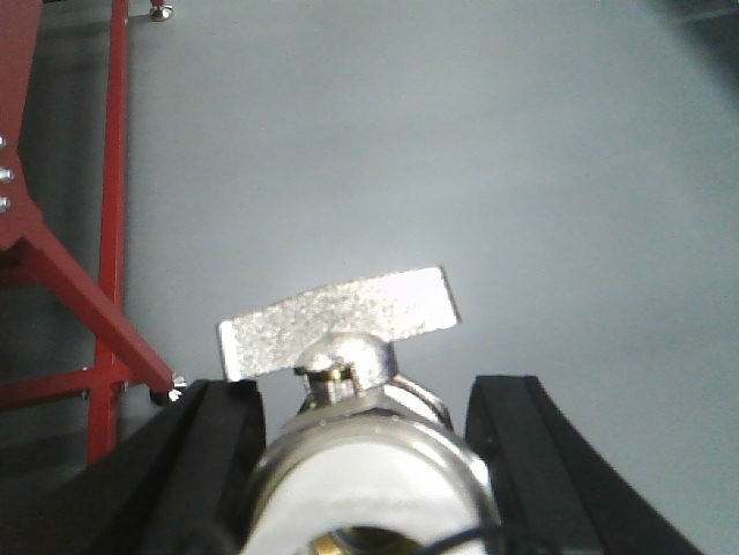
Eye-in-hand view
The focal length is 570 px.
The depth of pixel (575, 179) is 1480 millimeters.
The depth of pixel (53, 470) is 1091 millimeters.
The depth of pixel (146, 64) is 1720 millimeters.
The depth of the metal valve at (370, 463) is 125 millimeters.
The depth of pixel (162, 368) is 1033 millimeters.
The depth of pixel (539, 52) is 1722 millimeters.
